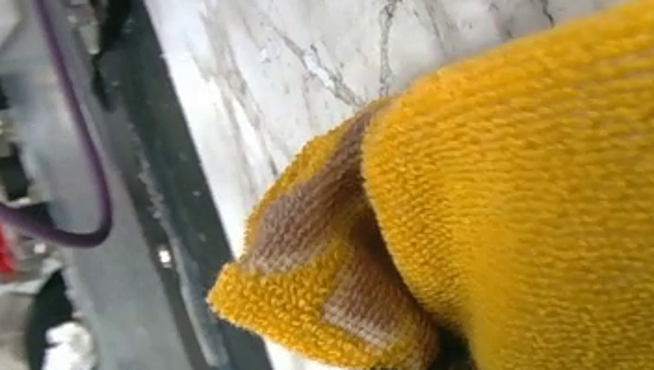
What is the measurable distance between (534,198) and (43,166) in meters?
0.653

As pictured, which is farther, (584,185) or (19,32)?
(19,32)

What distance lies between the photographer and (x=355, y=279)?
0.127 metres

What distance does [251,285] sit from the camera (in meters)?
0.128

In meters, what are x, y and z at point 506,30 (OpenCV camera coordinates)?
(0.026, -0.023, 0.117)

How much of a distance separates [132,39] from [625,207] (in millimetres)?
272

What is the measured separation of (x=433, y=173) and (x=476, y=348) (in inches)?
1.14

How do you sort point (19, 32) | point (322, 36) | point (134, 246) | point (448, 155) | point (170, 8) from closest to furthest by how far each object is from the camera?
point (448, 155)
point (322, 36)
point (170, 8)
point (134, 246)
point (19, 32)

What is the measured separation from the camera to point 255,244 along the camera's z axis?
130 millimetres

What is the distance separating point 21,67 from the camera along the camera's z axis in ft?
2.115

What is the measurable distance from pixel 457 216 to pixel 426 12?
45 millimetres

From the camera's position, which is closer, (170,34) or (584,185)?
(584,185)

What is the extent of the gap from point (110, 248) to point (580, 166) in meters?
0.461

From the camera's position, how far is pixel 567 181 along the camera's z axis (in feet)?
0.268

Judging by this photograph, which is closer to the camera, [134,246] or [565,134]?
[565,134]

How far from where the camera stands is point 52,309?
878 millimetres

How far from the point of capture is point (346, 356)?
0.129m

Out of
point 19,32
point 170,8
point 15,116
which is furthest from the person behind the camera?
point 15,116

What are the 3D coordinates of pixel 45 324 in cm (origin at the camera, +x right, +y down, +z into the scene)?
(-28.5, 14.6, 87.7)

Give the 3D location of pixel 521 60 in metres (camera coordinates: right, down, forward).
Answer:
(0.021, -0.013, 0.084)

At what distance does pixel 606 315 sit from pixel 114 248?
436mm

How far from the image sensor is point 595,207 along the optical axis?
0.260 feet

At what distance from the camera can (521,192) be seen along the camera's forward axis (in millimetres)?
89
